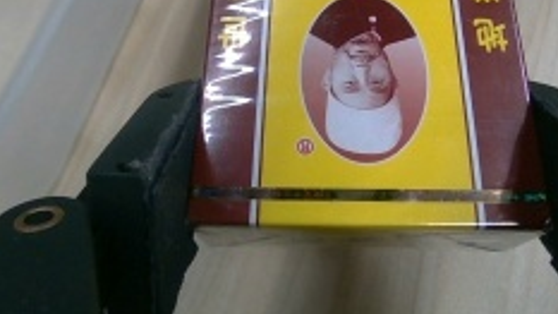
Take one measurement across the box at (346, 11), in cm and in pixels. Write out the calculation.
Real size ≈ 5.1 cm
Endpoints: (215, 1), (516, 24)
Apparent size = √((516 - 215)² + (24 - 1)²) = 302 px
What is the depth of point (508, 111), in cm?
8.1
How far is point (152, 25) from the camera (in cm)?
17.9
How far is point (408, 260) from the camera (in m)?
0.147
